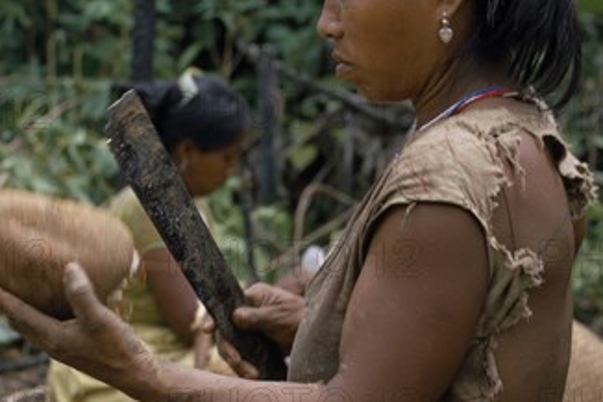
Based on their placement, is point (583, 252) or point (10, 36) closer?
point (583, 252)

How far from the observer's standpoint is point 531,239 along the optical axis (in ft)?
5.62

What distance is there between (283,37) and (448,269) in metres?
5.62

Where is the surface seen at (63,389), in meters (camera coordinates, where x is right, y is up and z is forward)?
(-0.66, -0.52, 3.89)

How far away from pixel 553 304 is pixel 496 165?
0.74ft

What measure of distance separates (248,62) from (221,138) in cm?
378

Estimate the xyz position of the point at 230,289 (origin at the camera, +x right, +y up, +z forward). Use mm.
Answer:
(-111, -139, 2188)

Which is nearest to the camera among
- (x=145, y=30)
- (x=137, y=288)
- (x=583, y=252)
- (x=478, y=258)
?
(x=478, y=258)

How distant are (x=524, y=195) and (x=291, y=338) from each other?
632mm

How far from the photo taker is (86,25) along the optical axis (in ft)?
23.7

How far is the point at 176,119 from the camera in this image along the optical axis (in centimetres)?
379

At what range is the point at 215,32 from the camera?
7.50 meters

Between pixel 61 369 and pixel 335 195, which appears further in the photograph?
pixel 335 195

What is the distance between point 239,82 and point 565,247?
18.5 feet

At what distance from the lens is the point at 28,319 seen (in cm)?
173

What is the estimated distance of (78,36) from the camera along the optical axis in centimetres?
739

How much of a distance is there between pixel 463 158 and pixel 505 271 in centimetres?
15

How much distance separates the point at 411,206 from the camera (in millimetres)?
1641

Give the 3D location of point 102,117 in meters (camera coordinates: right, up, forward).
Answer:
(-0.92, 0.39, 6.48)

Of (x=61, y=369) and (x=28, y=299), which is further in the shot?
(x=61, y=369)

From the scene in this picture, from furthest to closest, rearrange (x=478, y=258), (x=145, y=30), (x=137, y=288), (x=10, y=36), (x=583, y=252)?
1. (x=10, y=36)
2. (x=583, y=252)
3. (x=145, y=30)
4. (x=137, y=288)
5. (x=478, y=258)

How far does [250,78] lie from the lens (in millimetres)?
7401

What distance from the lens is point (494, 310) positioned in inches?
66.6
